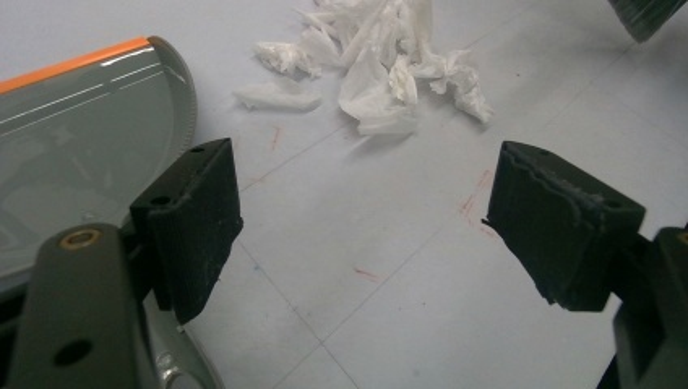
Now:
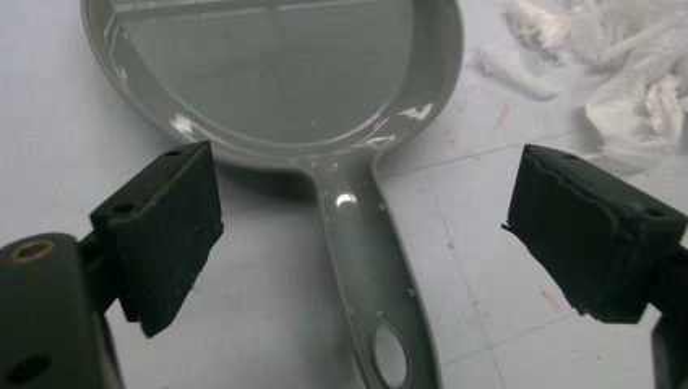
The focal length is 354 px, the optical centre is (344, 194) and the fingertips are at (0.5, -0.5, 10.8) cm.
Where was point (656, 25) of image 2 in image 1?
[364, 24]
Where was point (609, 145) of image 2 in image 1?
[361, 125]
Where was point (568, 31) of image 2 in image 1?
[299, 52]
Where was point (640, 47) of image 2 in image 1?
[360, 44]
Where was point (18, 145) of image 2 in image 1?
out of view
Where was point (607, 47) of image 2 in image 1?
[344, 52]
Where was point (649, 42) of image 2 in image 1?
[365, 38]
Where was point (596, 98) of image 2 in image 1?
[346, 93]
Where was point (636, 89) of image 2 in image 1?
[383, 75]
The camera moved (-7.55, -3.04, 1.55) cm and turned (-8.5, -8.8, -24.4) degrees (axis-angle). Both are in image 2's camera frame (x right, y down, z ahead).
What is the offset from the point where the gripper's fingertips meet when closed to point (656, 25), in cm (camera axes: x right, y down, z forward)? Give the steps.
Same point in image 1: (364, 24)
Lens distortion: small
Corrected for the turn = (364, 24) rotated by (8.5, 8.8, 24.4) degrees = (512, -13)
Shift in x = 512 − 656 = -144 px
Pixels from centre = 512 − 344 = 168 px
Depth = (focal length × move right − pixels from centre × move ahead) ÷ shift = (354 × (-7.55) − 168 × 1.55) ÷ (-144) = (-2672.7 − 260.4) ÷ (-144) = -2933.1 ÷ (-144) = 20.4 cm
Right of the camera ≈ 18.2 cm
Down from the camera ≈ -9.8 cm
From the fingertips = (right, down, depth) − fingertips = (18.2, -9.8, 20.4) − (0.5, -0.5, 10.8) = (17.7, -9.3, 9.6) cm
If I closed now, would that point be between the fingertips? no
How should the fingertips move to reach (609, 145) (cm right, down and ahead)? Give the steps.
Same point in image 1: (361, 125)
Lens distortion: small
Corrected for the turn = (361, 125) rotated by (8.5, 8.8, 24.4) degrees = (457, 94)
Shift in x = 457 − 609 = -152 px
Pixels from centre = 457 − 344 = 113 px
Depth = (focal length × move right − pixels from centre × move ahead) ÷ shift = (354 × (-7.55) − 113 × 1.55) ÷ (-152) = (-2672.7 − 175.15) ÷ (-152) = -2847.85 ÷ (-152) = 18.7 cm
Right of the camera ≈ 14.2 cm
Down from the camera ≈ -2.7 cm
From the fingertips = (right, down, depth) − fingertips = (14.2, -2.7, 18.7) − (0.5, -0.5, 10.8) = (13.7, -2.2, 7.9) cm
If I closed now, would that point be between the fingertips? no
